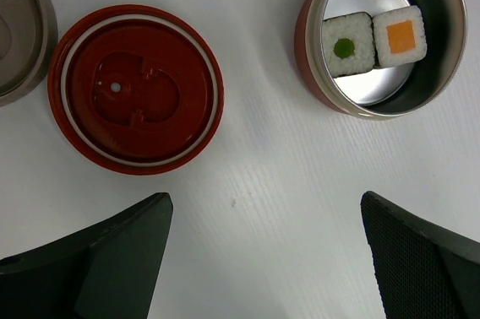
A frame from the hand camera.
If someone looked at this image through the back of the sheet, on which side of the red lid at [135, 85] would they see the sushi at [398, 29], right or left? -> Left.
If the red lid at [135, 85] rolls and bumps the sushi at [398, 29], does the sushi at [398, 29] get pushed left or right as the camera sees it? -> Right.
